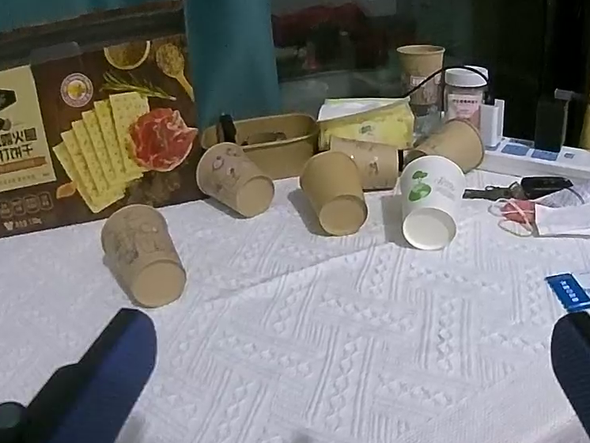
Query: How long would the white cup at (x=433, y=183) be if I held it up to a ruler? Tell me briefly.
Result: Best guess, 10.1 cm.
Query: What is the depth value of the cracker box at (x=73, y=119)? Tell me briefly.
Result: Estimated at 51.8 cm.
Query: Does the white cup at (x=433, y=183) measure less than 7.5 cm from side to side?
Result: Yes.
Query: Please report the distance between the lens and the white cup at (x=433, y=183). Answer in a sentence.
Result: I'd estimate 48.7 cm.
